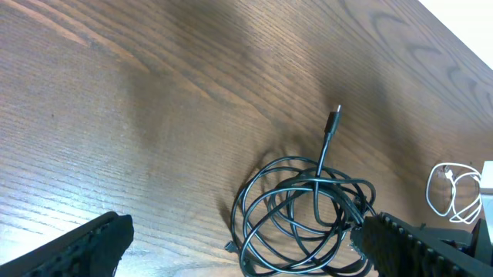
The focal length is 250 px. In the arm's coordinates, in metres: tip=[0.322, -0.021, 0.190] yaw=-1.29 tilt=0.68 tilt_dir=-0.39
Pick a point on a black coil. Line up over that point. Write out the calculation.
Black coil: at (313, 185)
Where the gripper would land: (164, 179)
Gap right in the picture ≈ 0.133 m
Gap up in the picture ≈ -0.004 m
Picture right, in the arm's axes = (cos(yaw), sin(yaw)) = (cos(-1.29), sin(-1.29)) = (0.277, -0.961)
Picture up, in the arm's axes = (-sin(yaw), cos(yaw)) = (0.961, 0.277)
Move = gap right · picture right + gap up · picture up = 0.133 · (0.277, -0.961) + (-0.004) · (0.961, 0.277) = (0.033, -0.129) m
New position = tip + move = (0.322, -0.021) + (0.033, -0.129) = (0.355, -0.150) m
Length of the move = √(0.033² + (-0.129)²) = 0.133 m
Lined up already (within 0.02 m)? 0.133 ≥ 0.02, so no
